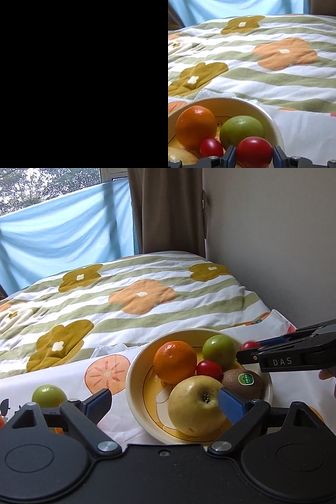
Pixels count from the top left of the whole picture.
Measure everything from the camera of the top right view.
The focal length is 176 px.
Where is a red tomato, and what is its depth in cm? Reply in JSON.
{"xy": [254, 153], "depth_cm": 13.1}
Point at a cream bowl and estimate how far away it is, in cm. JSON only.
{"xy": [274, 126], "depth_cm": 21.0}
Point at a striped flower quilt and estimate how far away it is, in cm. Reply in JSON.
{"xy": [274, 62], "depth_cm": 69.0}
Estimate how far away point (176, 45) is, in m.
1.02
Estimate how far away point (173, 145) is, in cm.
24.8
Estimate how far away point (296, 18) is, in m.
0.95
